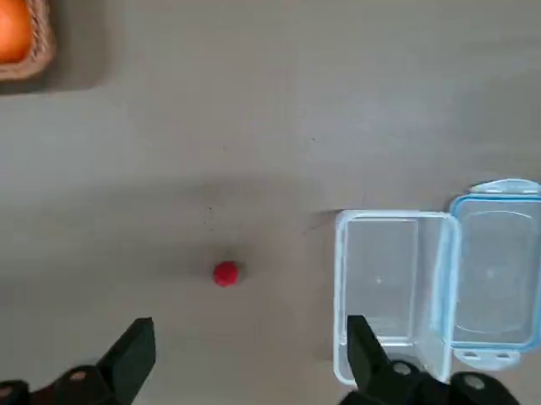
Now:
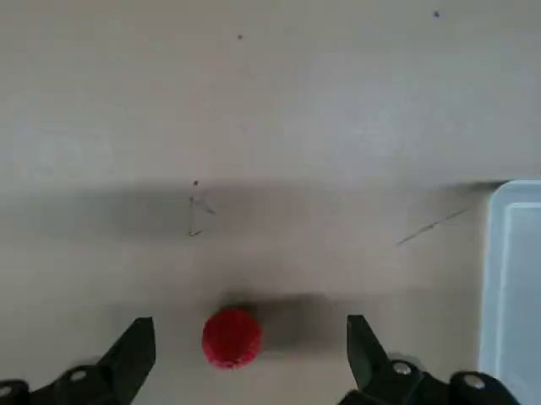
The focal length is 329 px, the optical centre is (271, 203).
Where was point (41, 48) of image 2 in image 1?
[142, 151]
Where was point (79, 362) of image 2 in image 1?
[157, 288]
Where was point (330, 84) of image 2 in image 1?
[267, 168]
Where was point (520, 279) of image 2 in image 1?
[351, 253]
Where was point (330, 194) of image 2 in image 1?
[267, 215]
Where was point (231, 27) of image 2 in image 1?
[224, 143]
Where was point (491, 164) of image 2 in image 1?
[337, 203]
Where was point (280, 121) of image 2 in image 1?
[245, 184]
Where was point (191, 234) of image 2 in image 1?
[207, 232]
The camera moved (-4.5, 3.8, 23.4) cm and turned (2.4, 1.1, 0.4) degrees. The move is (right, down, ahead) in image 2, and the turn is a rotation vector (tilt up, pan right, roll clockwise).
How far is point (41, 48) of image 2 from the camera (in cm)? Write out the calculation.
Same point in image 1: (142, 151)
Lens distortion: small
With the camera's turn undone = (142, 151) rotated by (-2.4, -1.1, -0.4) degrees = (135, 166)
Disparity in y = 166 - 48 = 118 px
Pixels from centre = 166 - 203 = -37 px
Depth = (focal length × move down - pixels from centre × move ahead) / disparity = (329 × 3.8 - (-37) × 23.4) / 118 = (1250.2 - (-865.8)) / 118 = 2116 / 118 = 17.9 cm
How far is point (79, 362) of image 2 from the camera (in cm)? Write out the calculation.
Same point in image 1: (157, 288)
Lens distortion: small
With the camera's turn undone = (157, 288) rotated by (-2.4, -1.1, -0.4) degrees = (149, 304)
Disparity in x = 149 - 79 = 70 px
Pixels from centre = 149 - 271 = -122 px
Depth = (focal length × move right - pixels from centre × move ahead) / disparity = (329 × (-4.5) - (-122) × 23.4) / 70 = (-1480.5 - (-2854.8)) / 70 = 1374.3 / 70 = 19.6 cm
